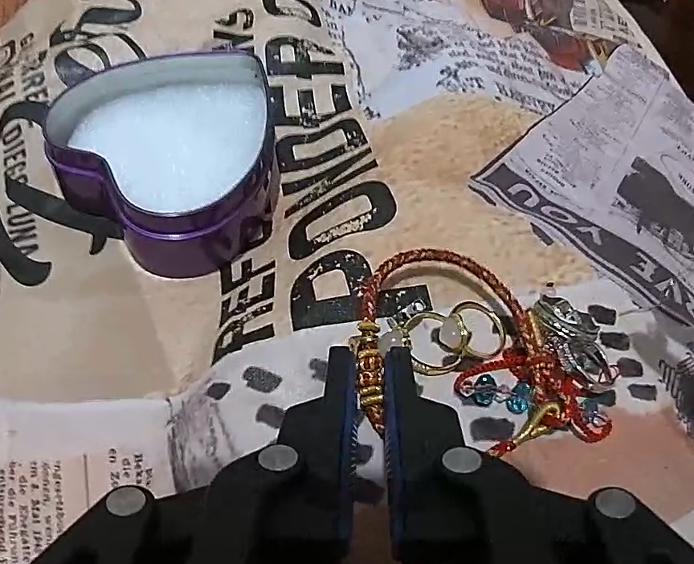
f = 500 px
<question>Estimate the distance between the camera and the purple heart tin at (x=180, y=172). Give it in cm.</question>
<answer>17.7</answer>
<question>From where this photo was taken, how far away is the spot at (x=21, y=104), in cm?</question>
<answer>20.0</answer>
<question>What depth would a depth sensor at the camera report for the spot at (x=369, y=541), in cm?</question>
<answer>10.2</answer>
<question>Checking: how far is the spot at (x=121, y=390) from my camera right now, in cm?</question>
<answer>14.6</answer>
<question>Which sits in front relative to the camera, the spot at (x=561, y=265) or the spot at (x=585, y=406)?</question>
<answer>spot at (x=585, y=406)</answer>
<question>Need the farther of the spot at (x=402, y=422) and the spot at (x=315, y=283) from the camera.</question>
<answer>spot at (x=315, y=283)</answer>
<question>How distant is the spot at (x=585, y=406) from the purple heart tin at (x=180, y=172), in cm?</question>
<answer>16.0</answer>
